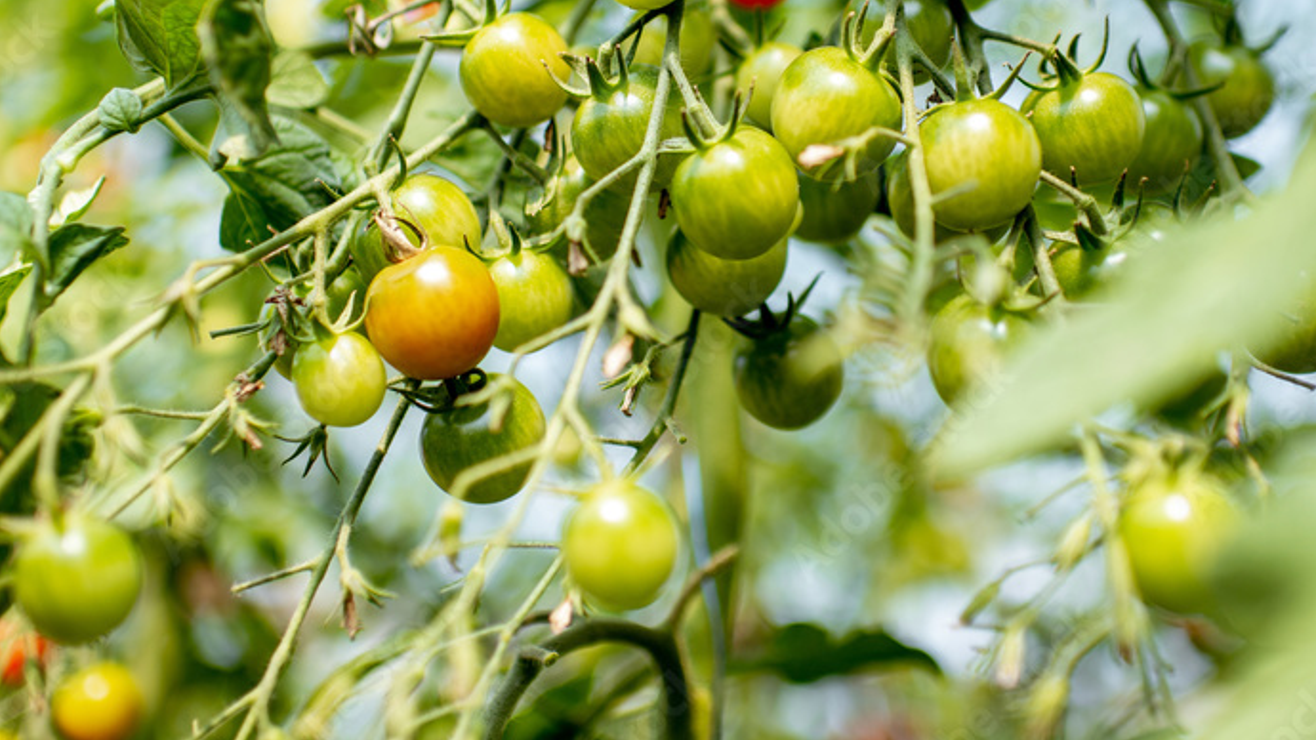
the cherry tomato at (433,313) width estimate: 25 millimetres
the green cherry tomato at (979,163) width, estimated: 24 millimetres
camera-to-green cherry tomato at (979,163) distance: 289 millimetres
